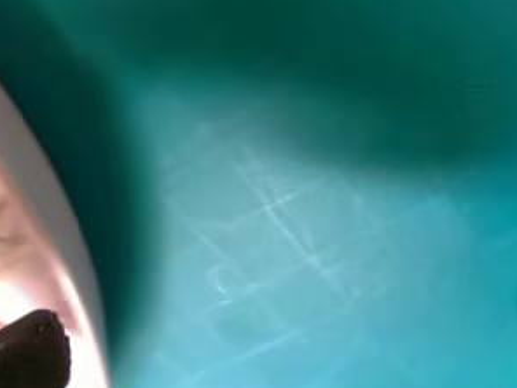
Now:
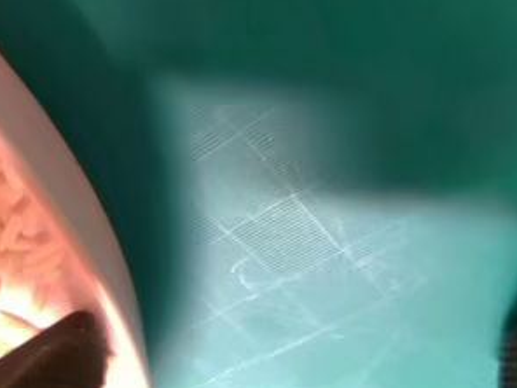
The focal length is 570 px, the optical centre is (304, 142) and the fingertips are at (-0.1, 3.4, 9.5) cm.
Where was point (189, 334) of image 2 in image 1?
[162, 335]
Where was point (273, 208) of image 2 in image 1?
[248, 219]
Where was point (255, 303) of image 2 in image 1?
[229, 307]
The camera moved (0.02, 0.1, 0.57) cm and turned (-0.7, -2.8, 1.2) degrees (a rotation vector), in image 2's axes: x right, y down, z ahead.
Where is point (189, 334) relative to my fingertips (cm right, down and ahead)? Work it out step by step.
In image 1: (162, 335)
Lens distortion: small
Without the rotation = (162, 335) rotated by (0.7, 2.8, -1.2) degrees = (196, 328)
Parallax in x = 196 − 189 = 7 px, too small to triangulate
Depth ≈ 10.5 cm
Right of the camera = (x − centre x) × depth ÷ focal length = (189 − 304) × 10.5 ÷ 570 = -2.1 cm
Down from the camera = (y − centre y) × depth ÷ focal length = (334 − 142) × 10.5 ÷ 570 = 3.5 cm
Offset = (right, down, depth) − fingertips = (-2.1, 3.5, 10.5) − (-0.1, 3.4, 9.5) = (-2.0, 0.1, 1.0) cm
If I closed now, would that point be between the fingertips? maybe
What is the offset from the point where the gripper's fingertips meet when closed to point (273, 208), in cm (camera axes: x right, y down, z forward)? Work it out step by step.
In image 1: (248, 219)
Lens distortion: small
Without the rotation = (248, 219) rotated by (0.7, 2.8, -1.2) degrees = (278, 213)
Parallax in x = 278 − 273 = 5 px, too small to triangulate
Depth ≈ 8.9 cm
Right of the camera = (x − centre x) × depth ÷ focal length = (273 − 304) × 8.9 ÷ 570 = -0.5 cm
Down from the camera = (y − centre y) × depth ÷ focal length = (208 − 142) × 8.9 ÷ 570 = 1.0 cm
Offset = (right, down, depth) − fingertips = (-0.5, 1.0, 8.9) − (-0.1, 3.4, 9.5) = (-0.4, -2.4, -0.6) cm
If I closed now, would that point be between the fingertips? no
